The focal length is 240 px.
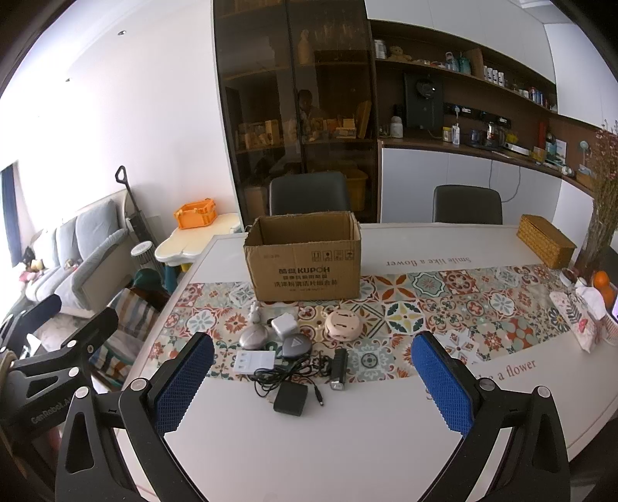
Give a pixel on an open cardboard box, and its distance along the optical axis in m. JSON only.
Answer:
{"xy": [305, 259], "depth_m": 0.460}

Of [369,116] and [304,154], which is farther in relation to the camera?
[304,154]

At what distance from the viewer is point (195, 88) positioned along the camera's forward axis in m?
1.200

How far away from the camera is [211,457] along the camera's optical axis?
25.3 cm

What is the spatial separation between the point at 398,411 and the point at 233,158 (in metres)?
1.375

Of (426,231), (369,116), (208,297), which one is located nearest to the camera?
(208,297)

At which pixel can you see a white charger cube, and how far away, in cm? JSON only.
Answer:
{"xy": [284, 325], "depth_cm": 44.3}

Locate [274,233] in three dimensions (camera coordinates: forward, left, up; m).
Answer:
(0.593, 0.096, 0.083)

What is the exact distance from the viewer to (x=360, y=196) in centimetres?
139.1

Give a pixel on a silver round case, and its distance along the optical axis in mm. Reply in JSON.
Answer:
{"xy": [253, 337], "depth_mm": 423}

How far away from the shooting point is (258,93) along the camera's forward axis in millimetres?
1025

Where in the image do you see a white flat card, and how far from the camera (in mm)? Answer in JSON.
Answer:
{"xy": [255, 361], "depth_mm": 390}

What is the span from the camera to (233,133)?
115.9 centimetres

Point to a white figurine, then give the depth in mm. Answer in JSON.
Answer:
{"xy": [255, 312], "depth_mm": 488}

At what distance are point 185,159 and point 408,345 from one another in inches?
73.30

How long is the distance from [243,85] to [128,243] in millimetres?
1612

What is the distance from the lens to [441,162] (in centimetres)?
105.4

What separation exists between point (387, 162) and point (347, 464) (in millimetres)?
1218

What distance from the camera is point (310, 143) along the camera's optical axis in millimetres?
1179

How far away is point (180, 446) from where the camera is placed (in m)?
0.259

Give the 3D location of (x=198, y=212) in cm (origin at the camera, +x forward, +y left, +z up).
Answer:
(151.3, 80.5, 37.6)

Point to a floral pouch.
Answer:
[576,324]

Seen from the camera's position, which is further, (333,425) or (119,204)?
(119,204)
